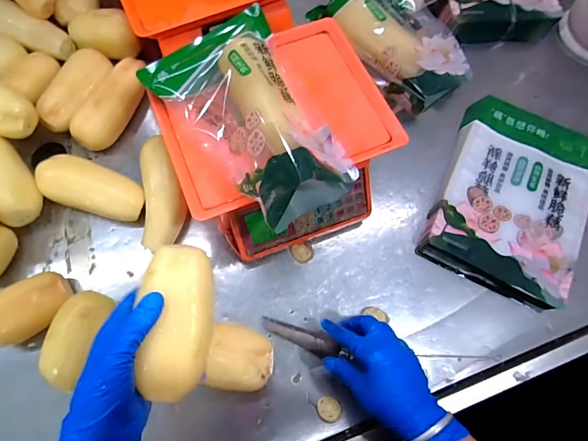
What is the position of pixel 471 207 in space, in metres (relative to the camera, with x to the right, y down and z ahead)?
(0.263, -0.021, 0.582)

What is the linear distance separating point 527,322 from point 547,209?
0.551ft

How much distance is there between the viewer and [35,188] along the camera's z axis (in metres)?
0.497

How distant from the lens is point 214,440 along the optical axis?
47.4 centimetres

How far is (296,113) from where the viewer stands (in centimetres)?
42.4

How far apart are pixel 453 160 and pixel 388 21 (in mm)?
252

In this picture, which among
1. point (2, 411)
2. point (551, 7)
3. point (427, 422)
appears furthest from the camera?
point (551, 7)

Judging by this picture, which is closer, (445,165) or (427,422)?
(427,422)

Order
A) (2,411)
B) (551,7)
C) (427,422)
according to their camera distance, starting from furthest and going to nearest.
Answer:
(551,7) → (2,411) → (427,422)

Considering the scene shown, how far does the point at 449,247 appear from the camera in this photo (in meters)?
0.556

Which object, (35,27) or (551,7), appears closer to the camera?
(35,27)

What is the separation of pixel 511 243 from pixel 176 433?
531 millimetres

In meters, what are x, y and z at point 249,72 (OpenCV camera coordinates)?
(-0.053, -0.171, 0.412)

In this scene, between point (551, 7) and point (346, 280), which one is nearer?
point (346, 280)

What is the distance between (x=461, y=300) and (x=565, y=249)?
0.528 ft

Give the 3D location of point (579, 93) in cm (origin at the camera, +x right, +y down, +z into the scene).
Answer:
(54.5, -24.8, 76.0)

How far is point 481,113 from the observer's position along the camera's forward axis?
62.2cm

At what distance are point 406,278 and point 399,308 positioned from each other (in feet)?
0.148

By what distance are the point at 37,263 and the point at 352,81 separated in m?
0.539

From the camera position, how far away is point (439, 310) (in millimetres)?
558

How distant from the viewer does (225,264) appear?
552 mm

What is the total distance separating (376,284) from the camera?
1.853ft

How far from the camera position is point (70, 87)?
54.9cm
